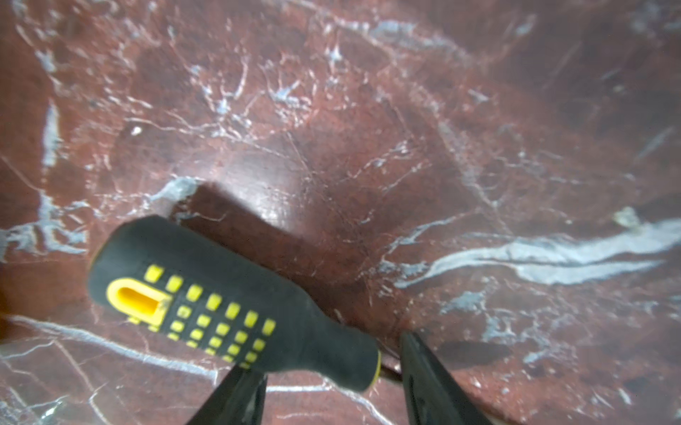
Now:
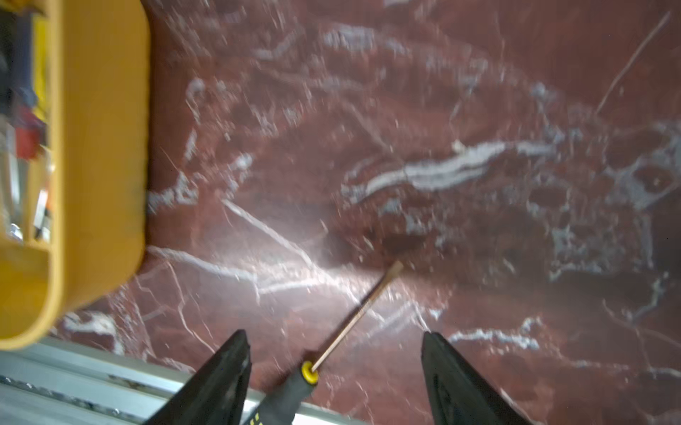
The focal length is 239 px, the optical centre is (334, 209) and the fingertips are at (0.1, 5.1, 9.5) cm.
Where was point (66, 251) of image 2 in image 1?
out of view
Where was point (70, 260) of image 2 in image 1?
out of view
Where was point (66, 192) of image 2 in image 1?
out of view
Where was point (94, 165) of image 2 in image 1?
out of view
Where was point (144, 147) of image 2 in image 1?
out of view
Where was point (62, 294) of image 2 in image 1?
out of view
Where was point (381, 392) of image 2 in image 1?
out of view
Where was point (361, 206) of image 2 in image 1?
[413, 295]
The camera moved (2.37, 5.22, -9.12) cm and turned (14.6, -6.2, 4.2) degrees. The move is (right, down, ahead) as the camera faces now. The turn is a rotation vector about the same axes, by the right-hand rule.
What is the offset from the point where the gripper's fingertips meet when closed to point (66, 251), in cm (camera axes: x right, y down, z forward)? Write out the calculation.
In image 1: out of view, so can't triangulate
Depth ≈ 12.9 cm
Right of the camera ≈ -14.5 cm
Down from the camera ≈ 2.1 cm
From the fingertips = (right, down, depth) - fingertips = (-14.5, 2.1, 12.9) - (0.1, 5.1, 9.5) = (-14.6, -3.0, 3.4) cm
Between the fingers? no
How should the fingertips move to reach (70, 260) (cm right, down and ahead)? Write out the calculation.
In image 1: out of view, so can't triangulate
Depth ≈ 13.2 cm
Right of the camera ≈ -14.6 cm
Down from the camera ≈ 2.6 cm
From the fingertips = (right, down, depth) - fingertips = (-14.6, 2.6, 13.2) - (0.1, 5.1, 9.5) = (-14.7, -2.5, 3.7) cm
Between the fingers? no
